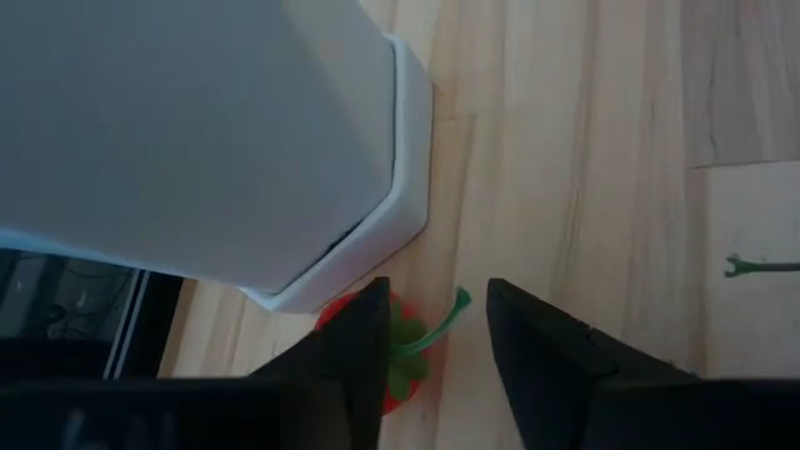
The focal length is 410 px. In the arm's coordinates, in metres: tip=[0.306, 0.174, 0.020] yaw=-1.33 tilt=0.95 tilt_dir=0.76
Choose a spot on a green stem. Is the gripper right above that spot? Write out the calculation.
Green stem: pixel (403, 363)
Where the gripper would land: (483, 318)
Offset right in the image ≈ -0.025 m
Offset up in the image ≈ -0.013 m
Image right, in the arm's axes = (cos(yaw), sin(yaw)) = (cos(-1.33), sin(-1.33)) = (0.238, -0.971)
Image up, in the arm's axes = (-sin(yaw), cos(yaw)) = (0.971, 0.238)
Move = offset right * image right + offset up * image up = -0.025 * (0.238, -0.971) + (-0.013) * (0.971, 0.238) = (-0.019, 0.021) m
Target = tip + move = (0.306, 0.174) + (-0.019, 0.021) = (0.287, 0.195) m
Distance to move = sqrt((-0.019)^2 + 0.021^2) = 0.028 m
Lined up (within 0.02 m)? 0.028 >= 0.02, so no
